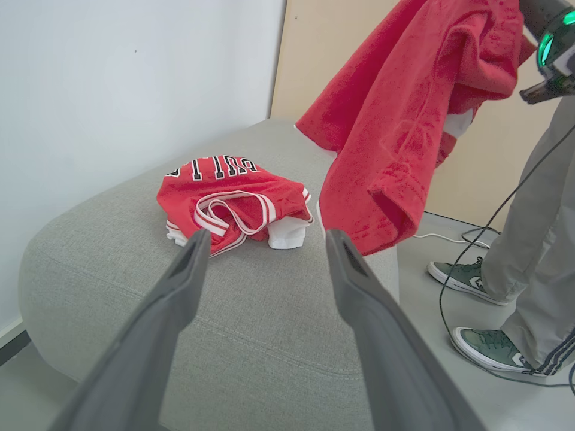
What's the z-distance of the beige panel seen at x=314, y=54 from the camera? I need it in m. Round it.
That's 1.30 m.

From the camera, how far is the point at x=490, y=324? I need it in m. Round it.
Looks like 0.86 m.

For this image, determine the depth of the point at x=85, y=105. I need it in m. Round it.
Somewhere near 0.51 m.

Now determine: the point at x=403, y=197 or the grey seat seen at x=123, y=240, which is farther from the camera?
The grey seat seen at x=123, y=240 sits farther back.

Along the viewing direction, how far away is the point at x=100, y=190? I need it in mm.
Around 611 mm.

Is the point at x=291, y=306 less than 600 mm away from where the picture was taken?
Yep

